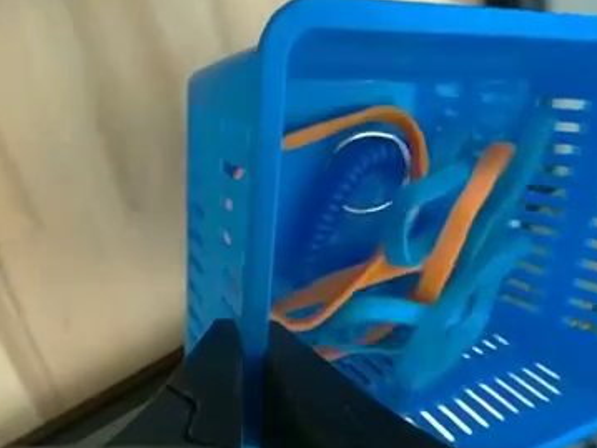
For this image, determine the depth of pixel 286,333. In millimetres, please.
about 96 millimetres

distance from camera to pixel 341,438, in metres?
about 0.062 metres

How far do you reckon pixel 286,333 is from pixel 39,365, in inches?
about 4.8 inches

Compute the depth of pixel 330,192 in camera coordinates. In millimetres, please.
about 167 millimetres

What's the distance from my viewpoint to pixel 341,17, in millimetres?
about 83 millimetres

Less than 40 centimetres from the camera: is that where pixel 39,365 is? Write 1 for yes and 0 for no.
1

